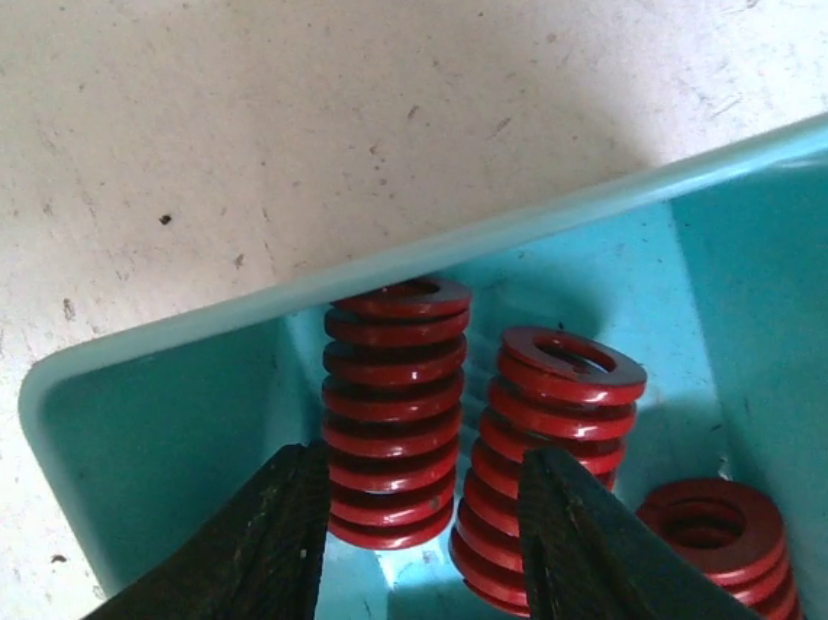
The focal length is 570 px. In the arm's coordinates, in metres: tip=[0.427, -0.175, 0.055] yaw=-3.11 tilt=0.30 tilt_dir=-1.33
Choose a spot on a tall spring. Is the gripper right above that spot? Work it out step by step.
Tall spring: at (395, 404)
Where the gripper would land: (434, 445)
Gap right in the image ≈ -0.007 m
Gap up in the image ≈ 0.009 m
Image right, in the arm's axes = (cos(yaw), sin(yaw)) = (cos(-3.11), sin(-3.11)) = (-1.000, -0.032)
Image up, in the arm's axes = (-sin(yaw), cos(yaw)) = (0.032, -1.000)
Move = gap right × image right + gap up × image up = -0.007 × (-1.000, -0.032) + 0.009 × (0.032, -1.000) = (0.007, -0.009) m
Goal = tip + move = (0.427, -0.175) + (0.007, -0.009) = (0.434, -0.184) m
Length of the move = √(0.007² + (-0.009)²) = 0.011 m
Lined up (within 0.02 m)? 0.011 < 0.02, so yes
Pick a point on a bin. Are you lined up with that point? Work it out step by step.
Bin: at (142, 432)
Where the gripper would land: (434, 445)
Gap right in the image ≈ -0.040 m
Gap up in the image ≈ 0.015 m
Image right, in the arm's axes = (cos(yaw), sin(yaw)) = (cos(-3.11), sin(-3.11)) = (-1.000, -0.032)
Image up, in the arm's axes = (-sin(yaw), cos(yaw)) = (0.032, -1.000)
Move = gap right × image right + gap up × image up = -0.040 × (-1.000, -0.032) + 0.015 × (0.032, -1.000) = (0.040, -0.014) m
Goal = tip + move = (0.427, -0.175) + (0.040, -0.014) = (0.467, -0.189) m
Length of the move = √(0.040² + (-0.014)²) = 0.042 m
Lined up (within 0.02 m)? 0.042 ≥ 0.02, so no
